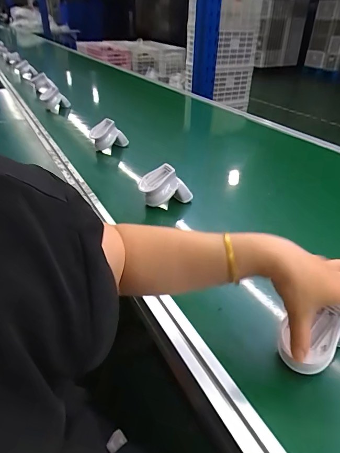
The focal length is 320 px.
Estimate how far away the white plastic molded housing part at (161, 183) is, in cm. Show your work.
Opposite edges: (164, 163), (188, 203)
Real span ~ 10.7 cm
Span in the image = sqrt((188 - 164)**2 + (203 - 163)**2) = 47 px
Distance from the camera = focal length * real span / span in the image = 320 * 10.7 / 47 = 72.9 cm
